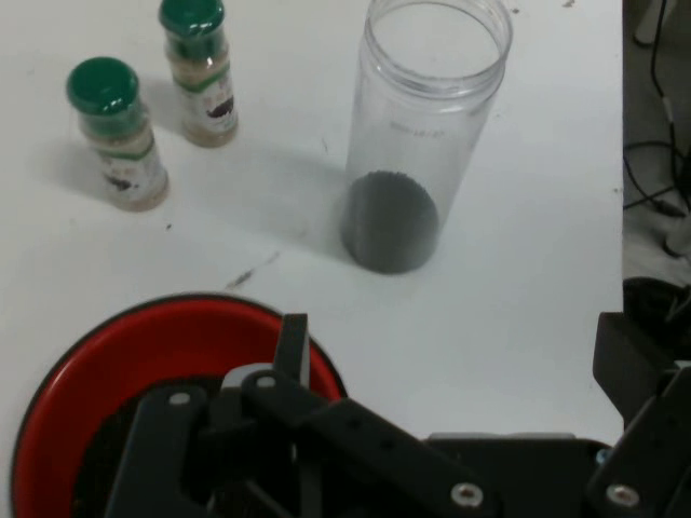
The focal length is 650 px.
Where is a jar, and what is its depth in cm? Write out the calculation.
Position in the image: (433, 58)
Edge pixels: (351, 126), (476, 140)
Span in the image = sqrt((476 - 351)^2 + (140 - 126)^2) = 126 px
Real span: about 6.1 cm
Distance = focal length * real span / span in the image = 650 * 6.1 / 126 = 31.5 cm
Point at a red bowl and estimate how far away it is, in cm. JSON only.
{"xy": [184, 335], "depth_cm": 34.5}
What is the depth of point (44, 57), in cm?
47.6
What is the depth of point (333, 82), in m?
0.481
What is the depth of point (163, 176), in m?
0.417
